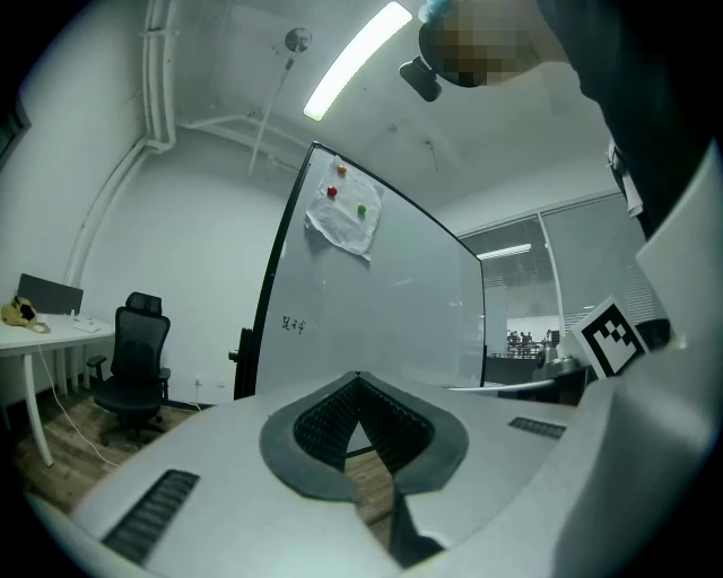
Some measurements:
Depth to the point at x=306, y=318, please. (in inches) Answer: 14.1
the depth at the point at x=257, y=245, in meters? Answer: 1.855
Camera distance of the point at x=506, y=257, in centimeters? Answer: 159.4
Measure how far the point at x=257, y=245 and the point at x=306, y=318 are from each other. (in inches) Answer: 77.4
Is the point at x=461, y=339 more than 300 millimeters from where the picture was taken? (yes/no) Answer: yes
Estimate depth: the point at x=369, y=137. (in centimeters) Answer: 195.4
